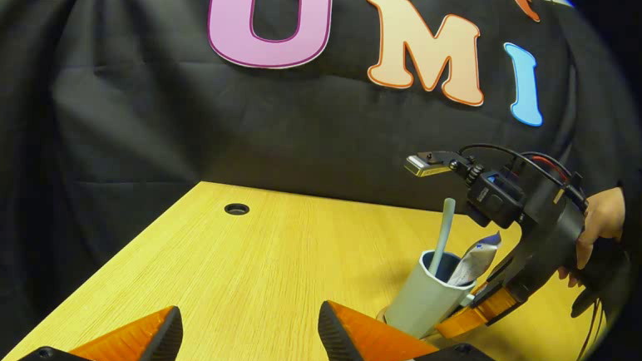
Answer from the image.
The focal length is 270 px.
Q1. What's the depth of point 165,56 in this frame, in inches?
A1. 18.1

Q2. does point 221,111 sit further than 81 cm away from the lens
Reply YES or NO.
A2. NO.

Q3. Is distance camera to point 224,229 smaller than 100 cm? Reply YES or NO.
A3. YES.

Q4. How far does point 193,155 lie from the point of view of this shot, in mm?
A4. 572

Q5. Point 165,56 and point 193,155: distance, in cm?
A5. 28.0

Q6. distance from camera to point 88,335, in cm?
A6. 14.2

